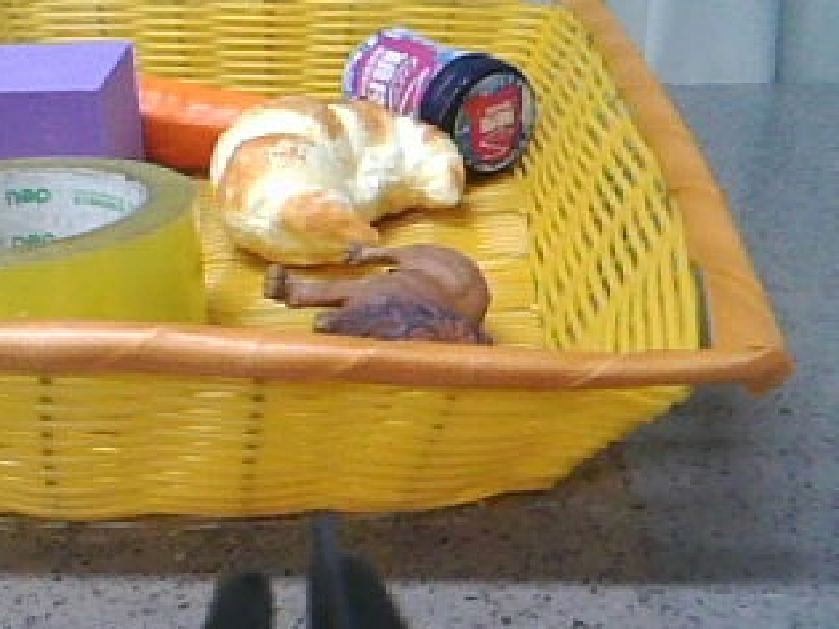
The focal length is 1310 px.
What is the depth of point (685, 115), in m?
0.673
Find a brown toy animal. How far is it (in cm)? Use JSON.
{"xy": [435, 297], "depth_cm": 35.5}
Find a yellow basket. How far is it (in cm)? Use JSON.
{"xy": [153, 433], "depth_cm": 28.9}
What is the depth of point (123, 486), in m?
0.305
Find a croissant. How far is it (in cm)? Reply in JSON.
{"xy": [304, 171], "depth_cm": 45.2}
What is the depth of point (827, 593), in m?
0.286
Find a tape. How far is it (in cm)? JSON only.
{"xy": [129, 238], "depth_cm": 34.3}
